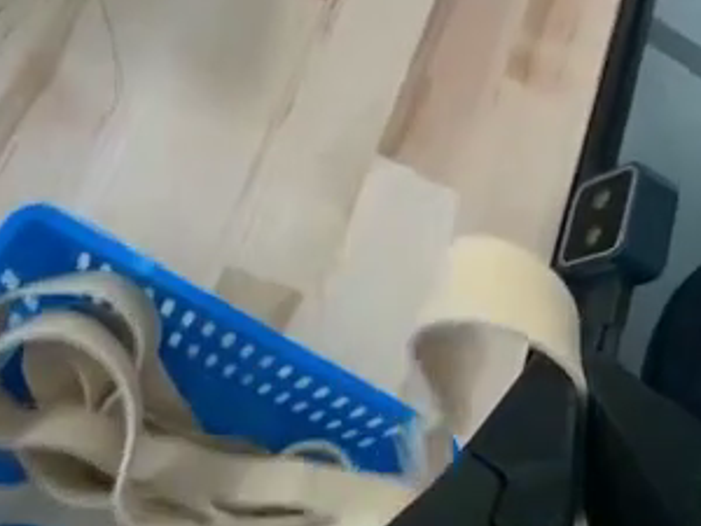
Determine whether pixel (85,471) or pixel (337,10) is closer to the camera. pixel (85,471)
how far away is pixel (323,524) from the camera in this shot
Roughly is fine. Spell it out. twenty-four centimetres
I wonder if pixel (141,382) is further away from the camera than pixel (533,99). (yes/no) no
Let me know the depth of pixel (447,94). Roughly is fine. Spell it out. thirty-five centimetres
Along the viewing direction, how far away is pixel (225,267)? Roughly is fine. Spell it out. thirty centimetres
